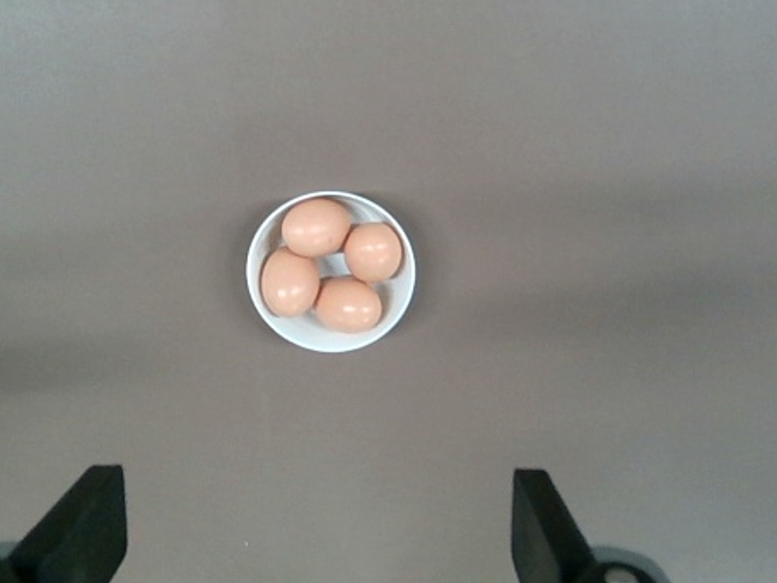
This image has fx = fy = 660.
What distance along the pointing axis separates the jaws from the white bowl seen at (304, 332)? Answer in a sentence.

Only counting the approach direction, the white bowl is forward of the fingertip plane by 0.318 meters.

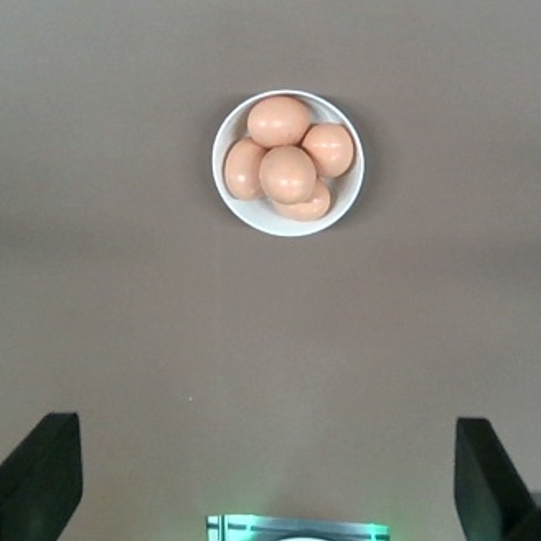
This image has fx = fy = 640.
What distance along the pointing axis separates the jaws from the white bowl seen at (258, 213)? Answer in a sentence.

Only counting the approach direction, the white bowl is forward of the fingertip plane by 0.360 meters.

